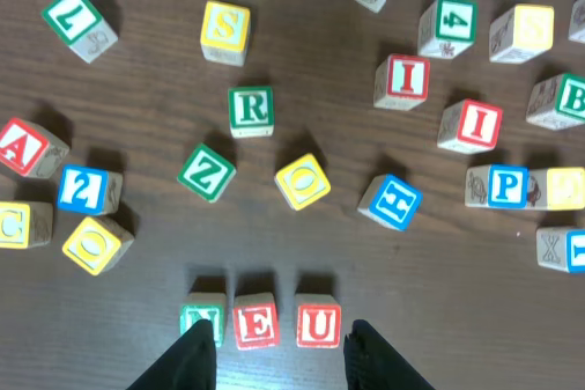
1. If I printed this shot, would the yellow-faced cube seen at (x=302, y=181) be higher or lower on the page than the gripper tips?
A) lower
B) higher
B) higher
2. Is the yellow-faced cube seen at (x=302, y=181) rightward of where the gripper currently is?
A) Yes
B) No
A) Yes
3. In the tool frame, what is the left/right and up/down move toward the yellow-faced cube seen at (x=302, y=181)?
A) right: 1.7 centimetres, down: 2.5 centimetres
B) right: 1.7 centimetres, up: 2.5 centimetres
A) right: 1.7 centimetres, down: 2.5 centimetres
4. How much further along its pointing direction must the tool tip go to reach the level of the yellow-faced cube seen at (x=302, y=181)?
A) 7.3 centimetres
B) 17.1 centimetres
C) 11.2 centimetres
B) 17.1 centimetres
